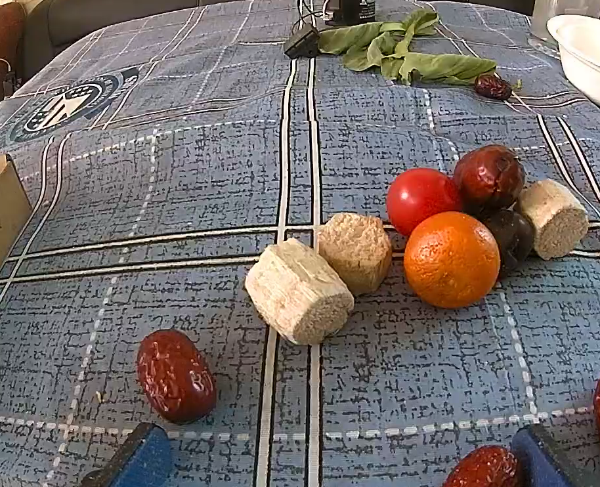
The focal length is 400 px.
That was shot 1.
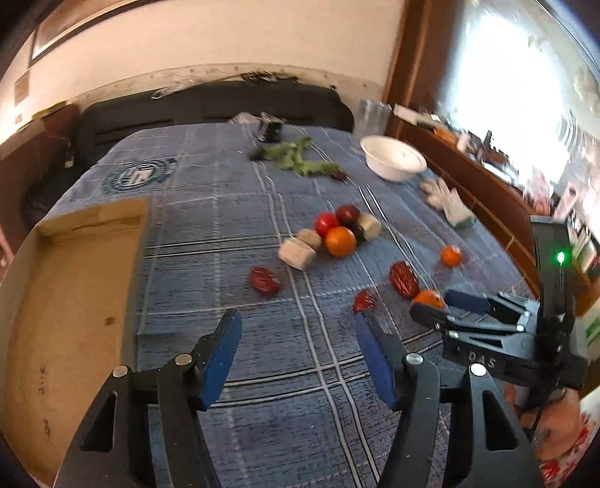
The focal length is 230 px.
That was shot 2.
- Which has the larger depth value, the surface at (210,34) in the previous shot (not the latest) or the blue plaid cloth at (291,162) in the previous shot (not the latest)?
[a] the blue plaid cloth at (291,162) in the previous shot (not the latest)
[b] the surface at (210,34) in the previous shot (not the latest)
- b
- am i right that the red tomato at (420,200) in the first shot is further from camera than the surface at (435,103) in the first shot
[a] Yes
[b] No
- b
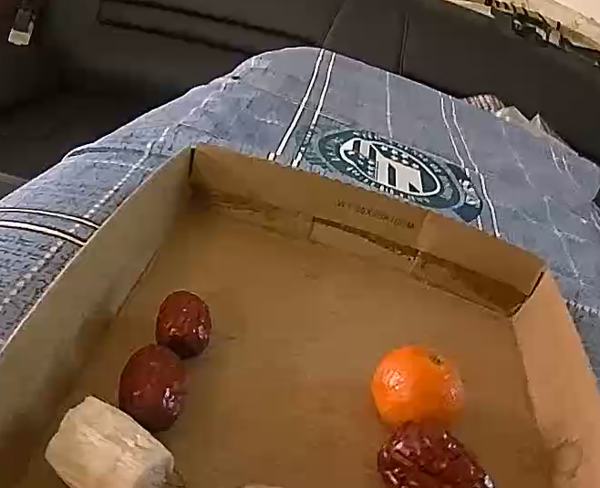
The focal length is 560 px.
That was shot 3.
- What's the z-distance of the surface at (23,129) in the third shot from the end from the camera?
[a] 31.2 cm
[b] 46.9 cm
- a
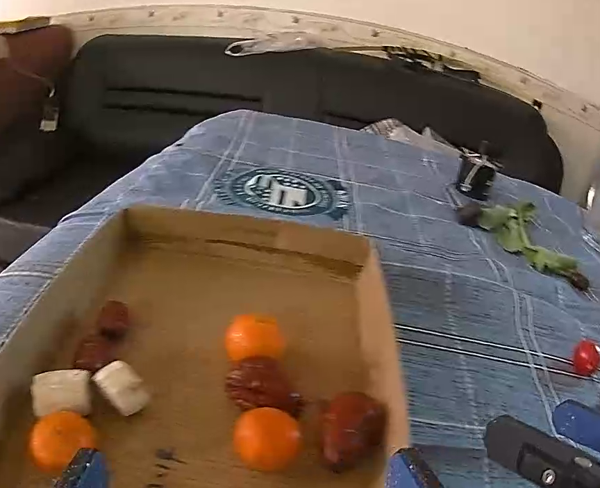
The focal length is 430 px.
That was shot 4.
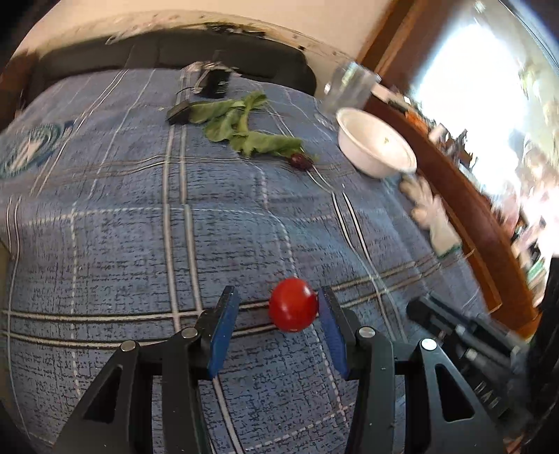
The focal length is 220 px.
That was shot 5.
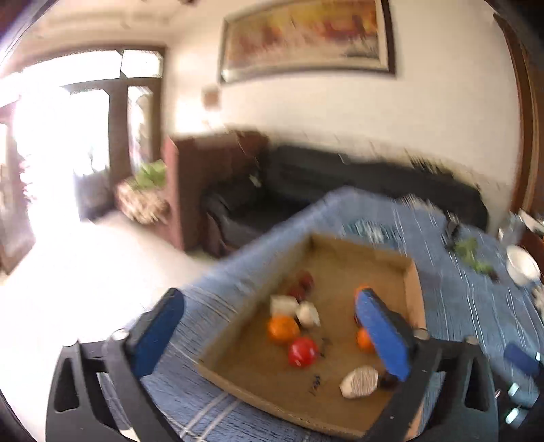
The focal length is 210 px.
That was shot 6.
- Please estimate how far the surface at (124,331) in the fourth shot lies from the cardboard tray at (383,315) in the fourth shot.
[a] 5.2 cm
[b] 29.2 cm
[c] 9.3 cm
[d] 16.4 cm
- d
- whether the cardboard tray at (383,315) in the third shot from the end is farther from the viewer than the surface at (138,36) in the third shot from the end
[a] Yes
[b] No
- b
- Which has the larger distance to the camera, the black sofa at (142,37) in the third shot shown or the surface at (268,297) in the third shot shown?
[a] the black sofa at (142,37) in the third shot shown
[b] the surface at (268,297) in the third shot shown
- a
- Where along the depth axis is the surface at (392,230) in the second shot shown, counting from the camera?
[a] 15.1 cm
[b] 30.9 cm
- b
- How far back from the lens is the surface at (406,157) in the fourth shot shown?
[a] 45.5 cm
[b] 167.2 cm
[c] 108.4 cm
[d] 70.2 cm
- d
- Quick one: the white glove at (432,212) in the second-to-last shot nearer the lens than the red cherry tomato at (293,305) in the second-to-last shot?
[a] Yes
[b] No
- b
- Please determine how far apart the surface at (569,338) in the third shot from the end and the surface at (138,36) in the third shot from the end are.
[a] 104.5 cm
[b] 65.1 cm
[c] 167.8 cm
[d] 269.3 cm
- c
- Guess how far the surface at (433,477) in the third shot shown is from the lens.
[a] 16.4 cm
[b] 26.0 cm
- a
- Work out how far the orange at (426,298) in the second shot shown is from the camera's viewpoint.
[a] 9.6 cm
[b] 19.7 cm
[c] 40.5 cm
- b
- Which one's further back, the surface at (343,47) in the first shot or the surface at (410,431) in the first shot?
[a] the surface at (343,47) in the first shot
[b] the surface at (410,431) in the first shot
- a
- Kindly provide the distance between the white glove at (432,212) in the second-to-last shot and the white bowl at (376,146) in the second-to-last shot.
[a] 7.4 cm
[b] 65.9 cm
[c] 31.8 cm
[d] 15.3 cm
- d
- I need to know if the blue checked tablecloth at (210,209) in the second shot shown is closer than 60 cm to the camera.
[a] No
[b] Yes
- b
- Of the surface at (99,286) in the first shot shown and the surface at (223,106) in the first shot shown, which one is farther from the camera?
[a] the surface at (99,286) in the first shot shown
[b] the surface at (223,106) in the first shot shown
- b
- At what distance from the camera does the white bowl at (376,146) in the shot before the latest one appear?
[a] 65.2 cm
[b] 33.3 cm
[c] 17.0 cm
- b
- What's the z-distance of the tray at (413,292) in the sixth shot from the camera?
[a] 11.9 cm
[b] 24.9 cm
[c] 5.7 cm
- b
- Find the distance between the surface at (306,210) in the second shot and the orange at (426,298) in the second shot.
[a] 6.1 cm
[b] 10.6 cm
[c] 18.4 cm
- c
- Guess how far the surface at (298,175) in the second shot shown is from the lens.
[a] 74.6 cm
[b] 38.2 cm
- b
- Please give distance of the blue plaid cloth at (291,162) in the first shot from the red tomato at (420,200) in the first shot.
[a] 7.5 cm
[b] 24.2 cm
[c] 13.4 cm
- a
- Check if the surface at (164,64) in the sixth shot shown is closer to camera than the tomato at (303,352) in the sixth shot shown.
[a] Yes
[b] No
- b
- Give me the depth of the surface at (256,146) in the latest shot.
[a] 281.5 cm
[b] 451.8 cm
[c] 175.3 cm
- c
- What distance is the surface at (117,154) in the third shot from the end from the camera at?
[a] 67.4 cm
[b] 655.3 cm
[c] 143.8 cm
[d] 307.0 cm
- c
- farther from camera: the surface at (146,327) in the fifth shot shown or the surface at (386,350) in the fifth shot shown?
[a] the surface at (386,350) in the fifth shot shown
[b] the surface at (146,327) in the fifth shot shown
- b
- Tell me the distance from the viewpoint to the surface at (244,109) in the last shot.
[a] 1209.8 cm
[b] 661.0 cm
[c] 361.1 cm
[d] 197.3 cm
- d
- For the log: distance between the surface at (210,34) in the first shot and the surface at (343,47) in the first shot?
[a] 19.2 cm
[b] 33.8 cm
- a
